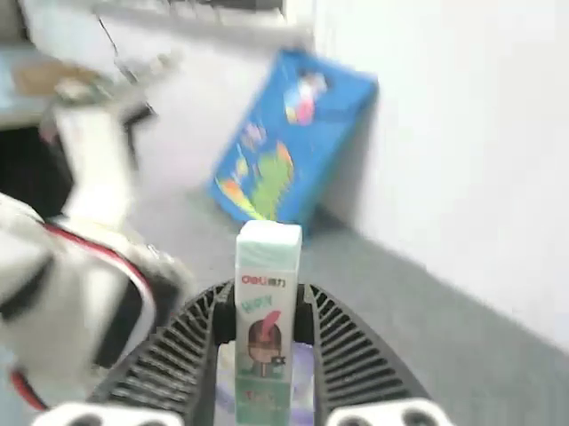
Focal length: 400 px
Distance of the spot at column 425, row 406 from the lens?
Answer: approximately 7.4 cm
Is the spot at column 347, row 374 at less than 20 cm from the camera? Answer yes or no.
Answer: yes
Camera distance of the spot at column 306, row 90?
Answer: approximately 57.6 cm
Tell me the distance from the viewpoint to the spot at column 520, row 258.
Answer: approximately 45.2 cm
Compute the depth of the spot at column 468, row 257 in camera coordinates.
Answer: approximately 49.9 cm
